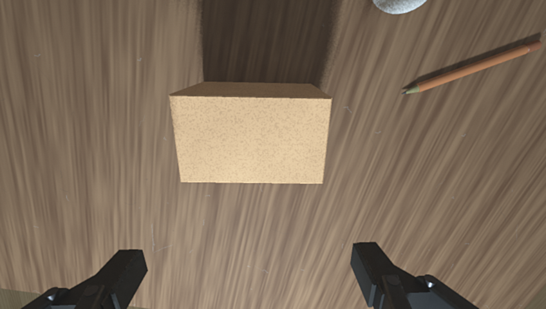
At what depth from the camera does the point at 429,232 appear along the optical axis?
0.276 metres

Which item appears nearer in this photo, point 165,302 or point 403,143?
point 403,143

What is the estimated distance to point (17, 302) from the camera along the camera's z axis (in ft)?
4.882

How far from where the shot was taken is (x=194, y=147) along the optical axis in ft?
0.490

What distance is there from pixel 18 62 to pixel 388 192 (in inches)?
14.20

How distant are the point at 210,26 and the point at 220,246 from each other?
0.745 ft

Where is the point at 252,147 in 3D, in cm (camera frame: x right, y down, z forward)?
(-1.3, -0.5, 15.0)

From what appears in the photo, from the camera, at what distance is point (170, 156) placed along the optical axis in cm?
23.7

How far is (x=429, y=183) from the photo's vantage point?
0.252 metres

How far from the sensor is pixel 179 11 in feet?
0.626

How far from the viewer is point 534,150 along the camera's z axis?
0.240m

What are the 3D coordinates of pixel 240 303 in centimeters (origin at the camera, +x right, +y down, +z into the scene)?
(-4.3, 19.5, 31.5)

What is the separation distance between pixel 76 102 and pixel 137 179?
0.285 feet

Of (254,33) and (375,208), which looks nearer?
(254,33)

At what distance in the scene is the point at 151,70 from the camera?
0.207m

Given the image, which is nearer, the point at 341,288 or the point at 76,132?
the point at 76,132

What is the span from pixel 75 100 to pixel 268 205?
204mm
